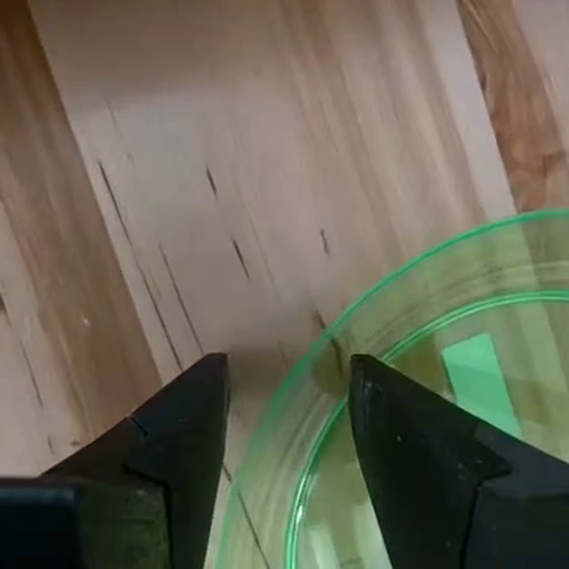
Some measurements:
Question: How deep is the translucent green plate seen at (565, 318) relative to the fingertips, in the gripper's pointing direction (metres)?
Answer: Estimated 0.009 m.

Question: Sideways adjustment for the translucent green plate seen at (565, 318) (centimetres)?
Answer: For the translucent green plate seen at (565, 318): 6.2 cm right.

